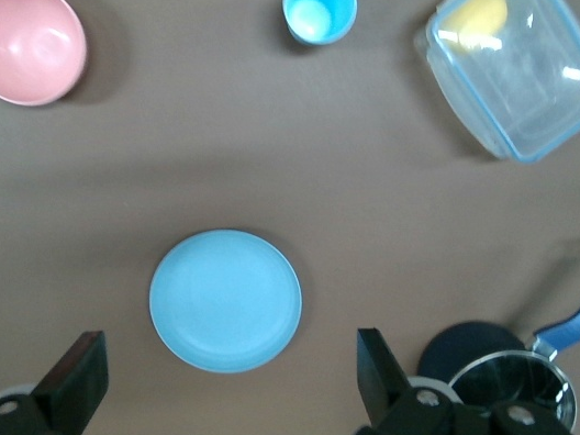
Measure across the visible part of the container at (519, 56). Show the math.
Real size: about 17.0 cm
Opposite edges: (449, 102), (578, 23)
Size in the image = sqrt((578 - 449)^2 + (102 - 23)^2) = 151 px
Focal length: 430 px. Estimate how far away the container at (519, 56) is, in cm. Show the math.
Depth = focal length * real size / size in the image = 430 * 17.0 / 151 = 48.4 cm
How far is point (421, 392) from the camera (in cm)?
10.7
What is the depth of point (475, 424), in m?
0.100
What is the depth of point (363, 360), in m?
0.140
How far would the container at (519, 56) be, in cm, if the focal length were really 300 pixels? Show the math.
Depth = focal length * real size / size in the image = 300 * 17.0 / 151 = 33.8 cm
